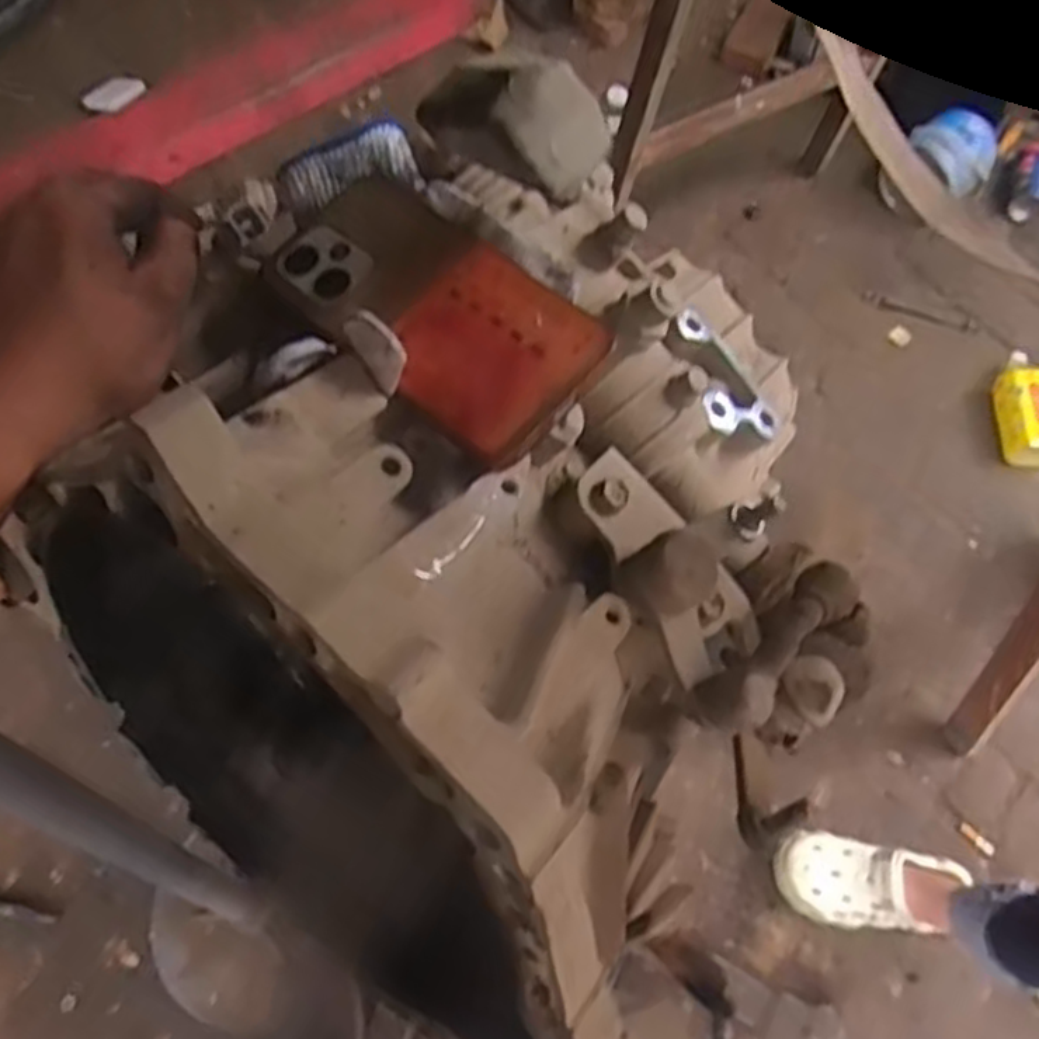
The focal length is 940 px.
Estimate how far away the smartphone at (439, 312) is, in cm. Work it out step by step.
Opposite edges: (318, 212), (559, 411)
True span parallel to the image plane ~ 13.2 cm
Apparent span = sqrt((559 - 318)**2 + (411 - 212)**2) = 313 px
Depth = focal length * true span / apparent span = 940 * 13.2 / 313 = 39.6 cm
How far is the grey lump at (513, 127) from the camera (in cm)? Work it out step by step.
Opposite edges: (441, 80), (607, 156)
True span parallel to the image plane ~ 7.0 cm
Apparent span = sqrt((607 - 441)**2 + (156 - 80)**2) = 183 px
Depth = focal length * true span / apparent span = 940 * 7.0 / 183 = 36.0 cm
